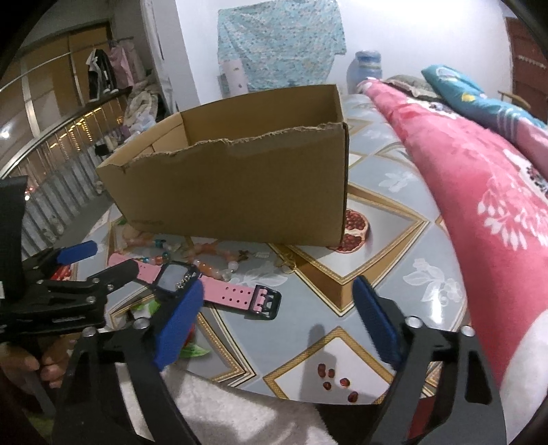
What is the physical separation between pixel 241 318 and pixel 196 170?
0.375 ft

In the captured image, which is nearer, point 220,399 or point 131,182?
point 220,399

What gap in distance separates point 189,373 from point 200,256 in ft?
0.348

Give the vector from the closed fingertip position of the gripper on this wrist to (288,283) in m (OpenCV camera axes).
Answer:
(0.005, 0.008, 0.025)

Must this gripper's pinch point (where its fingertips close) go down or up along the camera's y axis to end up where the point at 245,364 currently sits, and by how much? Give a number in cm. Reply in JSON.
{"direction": "down", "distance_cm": 5.4}

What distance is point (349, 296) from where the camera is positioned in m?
0.137

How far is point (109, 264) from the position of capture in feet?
0.659

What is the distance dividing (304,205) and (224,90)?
2.435m

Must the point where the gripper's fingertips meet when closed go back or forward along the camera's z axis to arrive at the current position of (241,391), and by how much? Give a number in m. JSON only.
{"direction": "back", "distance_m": 0.028}

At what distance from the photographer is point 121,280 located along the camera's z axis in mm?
122

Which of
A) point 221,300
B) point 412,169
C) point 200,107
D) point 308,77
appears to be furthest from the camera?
point 308,77

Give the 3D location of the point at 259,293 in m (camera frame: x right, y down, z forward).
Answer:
(-0.014, 0.049, 0.144)

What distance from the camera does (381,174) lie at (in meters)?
0.232

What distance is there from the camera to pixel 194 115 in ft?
1.038

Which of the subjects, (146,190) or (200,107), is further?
(200,107)

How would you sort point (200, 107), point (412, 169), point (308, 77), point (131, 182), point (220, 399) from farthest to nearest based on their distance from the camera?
point (308, 77) → point (200, 107) → point (412, 169) → point (131, 182) → point (220, 399)

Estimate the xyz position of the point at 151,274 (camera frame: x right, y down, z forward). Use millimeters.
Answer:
(-126, 48, 176)

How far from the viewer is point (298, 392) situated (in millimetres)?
96

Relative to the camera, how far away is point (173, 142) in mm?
332

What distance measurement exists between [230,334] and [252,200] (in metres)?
0.100

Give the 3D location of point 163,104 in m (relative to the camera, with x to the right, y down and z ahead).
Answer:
(-1.235, -1.275, 1.715)

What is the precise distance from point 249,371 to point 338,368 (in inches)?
2.18

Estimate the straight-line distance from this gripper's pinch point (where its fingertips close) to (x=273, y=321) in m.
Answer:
0.031

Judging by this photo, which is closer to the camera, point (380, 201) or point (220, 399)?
point (220, 399)

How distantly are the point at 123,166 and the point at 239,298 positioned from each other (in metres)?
0.175

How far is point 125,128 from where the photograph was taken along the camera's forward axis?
176.9 cm

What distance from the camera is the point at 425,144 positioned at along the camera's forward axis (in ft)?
0.902
